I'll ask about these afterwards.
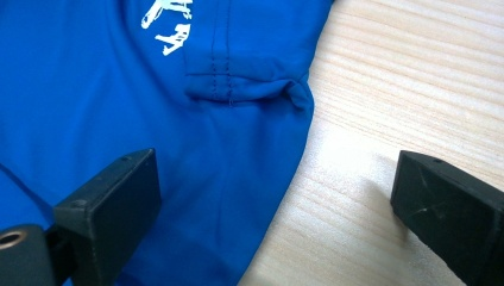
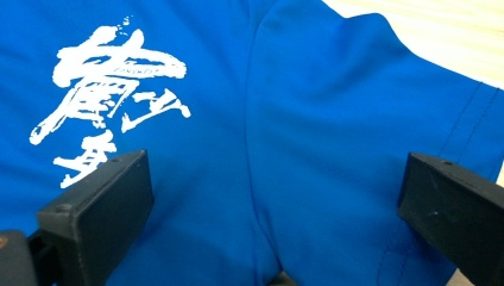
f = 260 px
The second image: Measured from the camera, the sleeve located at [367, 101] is 0.108 meters away.
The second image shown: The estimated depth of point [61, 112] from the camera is 0.111 meters.
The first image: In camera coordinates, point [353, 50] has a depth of 0.136 meters.
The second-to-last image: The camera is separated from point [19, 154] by 0.103 meters.
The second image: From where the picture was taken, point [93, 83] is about 0.118 meters away.
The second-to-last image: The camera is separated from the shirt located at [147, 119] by 0.103 meters.
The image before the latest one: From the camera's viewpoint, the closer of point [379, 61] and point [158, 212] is point [158, 212].
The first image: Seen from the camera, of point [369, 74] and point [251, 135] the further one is point [369, 74].
